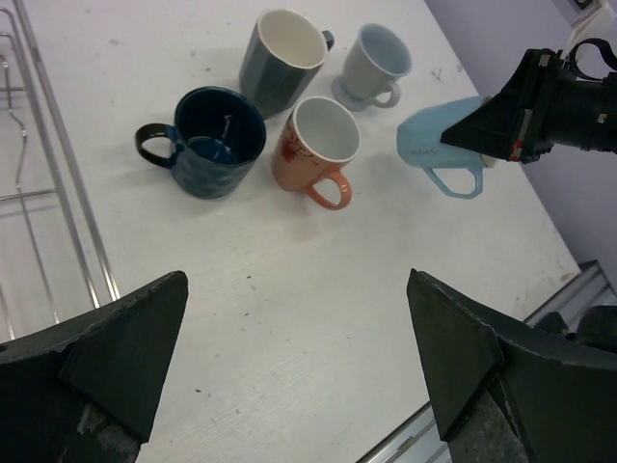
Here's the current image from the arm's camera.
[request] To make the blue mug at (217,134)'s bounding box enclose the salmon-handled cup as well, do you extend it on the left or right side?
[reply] Right.
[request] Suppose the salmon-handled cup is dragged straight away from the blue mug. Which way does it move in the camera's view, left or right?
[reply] Right.
